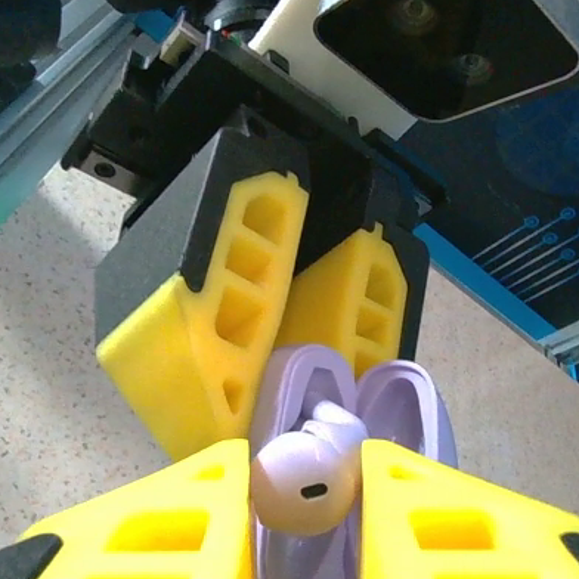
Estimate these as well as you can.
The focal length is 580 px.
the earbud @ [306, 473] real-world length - 2 centimetres
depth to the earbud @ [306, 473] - 8 centimetres
